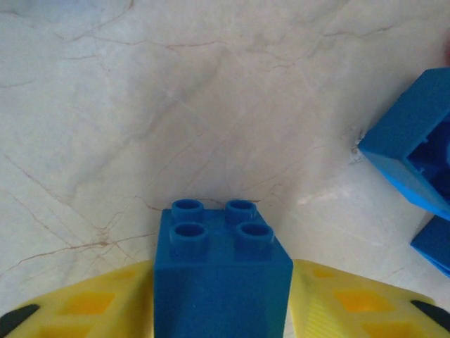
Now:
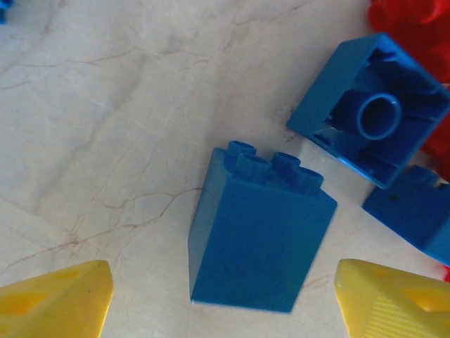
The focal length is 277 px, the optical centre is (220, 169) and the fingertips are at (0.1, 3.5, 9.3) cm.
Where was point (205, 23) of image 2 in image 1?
[294, 28]
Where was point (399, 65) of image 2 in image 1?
out of view
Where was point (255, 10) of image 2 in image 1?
[345, 24]
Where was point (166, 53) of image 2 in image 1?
[249, 52]
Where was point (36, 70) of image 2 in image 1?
[108, 45]
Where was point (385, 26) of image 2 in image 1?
out of view
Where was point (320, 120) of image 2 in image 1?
[415, 142]
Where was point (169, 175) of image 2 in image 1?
[224, 182]
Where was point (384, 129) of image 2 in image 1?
out of view
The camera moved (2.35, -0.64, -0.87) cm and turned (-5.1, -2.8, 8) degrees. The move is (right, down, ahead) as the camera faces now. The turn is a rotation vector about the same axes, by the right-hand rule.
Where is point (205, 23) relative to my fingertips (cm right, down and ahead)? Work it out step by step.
In image 1: (294, 28)
Lens distortion: small
With the camera's turn undone = (294, 28) rotated by (5.1, 2.8, -8) degrees = (289, -17)
Disparity in x = 289 − 205 = 84 px
Pixels from centre = 289 − 220 = 69 px
Depth = (focal length × move right − pixels from centre × move ahead) / disparity = (277 × 2.35 − 69 × (-0.87)) / 84 = (650.95 − (-60.03)) / 84 = 710.98 / 84 = 8.5 cm
Right of the camera = (x − centre x) × depth / focal length = (205 − 220) × 8.5 / 277 = -0.5 cm
Down from the camera = (y − centre y) × depth / focal length = (23 − 169) × 8.5 / 277 = -4.5 cm
Offset = (right, down, depth) − fingertips = (-0.5, -4.5, 8.5) − (0.1, 3.5, 9.3) = (-0.6, -8.0, -0.8) cm
Is that point where the fingertips would close? no
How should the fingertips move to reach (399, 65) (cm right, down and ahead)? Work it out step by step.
In image 1: out of view, so can't triangulate
Depth by eye ≈ 7.5 cm
Right of the camera = (x − centre x) × depth / focal length = (399 − 220) × 7.5 / 277 = 4.8 cm
Down from the camera = (y − centre y) × depth / focal length = (65 − 169) × 7.5 / 277 = -2.8 cm
Offset = (right, down, depth) − fingertips = (4.8, -2.8, 7.5) − (0.1, 3.5, 9.3) = (4.7, -6.3, -1.8) cm
Is that point where the fingertips would close? no
